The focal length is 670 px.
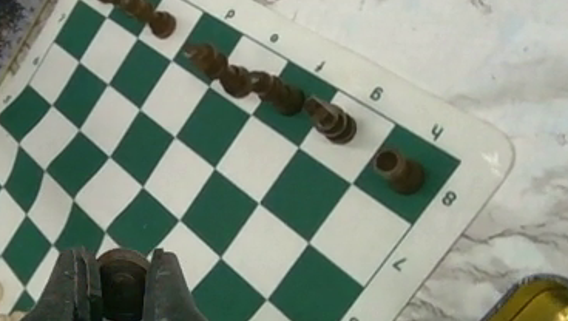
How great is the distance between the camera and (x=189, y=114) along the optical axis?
0.407 m

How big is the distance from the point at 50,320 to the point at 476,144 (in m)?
0.265

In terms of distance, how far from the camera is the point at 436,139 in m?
0.338

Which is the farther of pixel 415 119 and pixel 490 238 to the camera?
pixel 415 119

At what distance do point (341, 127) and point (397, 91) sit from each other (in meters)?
0.034

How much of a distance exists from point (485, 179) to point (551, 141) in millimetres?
31

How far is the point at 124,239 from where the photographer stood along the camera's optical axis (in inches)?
15.89

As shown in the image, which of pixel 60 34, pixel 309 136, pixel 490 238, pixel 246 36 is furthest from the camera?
pixel 60 34

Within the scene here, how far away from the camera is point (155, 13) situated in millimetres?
414

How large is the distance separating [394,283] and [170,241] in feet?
0.433

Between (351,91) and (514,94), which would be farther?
(351,91)

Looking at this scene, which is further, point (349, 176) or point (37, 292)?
point (37, 292)

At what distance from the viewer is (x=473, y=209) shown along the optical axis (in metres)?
0.323

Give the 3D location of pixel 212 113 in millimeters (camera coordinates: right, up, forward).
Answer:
(-43, 28, 400)

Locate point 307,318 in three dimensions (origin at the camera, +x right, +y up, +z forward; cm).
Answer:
(1.1, -7.9, 34.2)

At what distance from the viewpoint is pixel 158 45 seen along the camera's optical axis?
432 millimetres

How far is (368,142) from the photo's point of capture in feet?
1.156

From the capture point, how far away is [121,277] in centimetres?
12.8

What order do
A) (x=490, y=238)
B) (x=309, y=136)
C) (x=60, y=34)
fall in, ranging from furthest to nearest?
(x=60, y=34), (x=309, y=136), (x=490, y=238)

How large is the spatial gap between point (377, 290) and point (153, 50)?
0.212 meters

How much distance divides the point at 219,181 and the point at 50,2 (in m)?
0.224

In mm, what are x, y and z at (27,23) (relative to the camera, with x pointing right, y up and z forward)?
(-196, 106, 492)

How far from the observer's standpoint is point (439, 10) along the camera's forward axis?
356mm
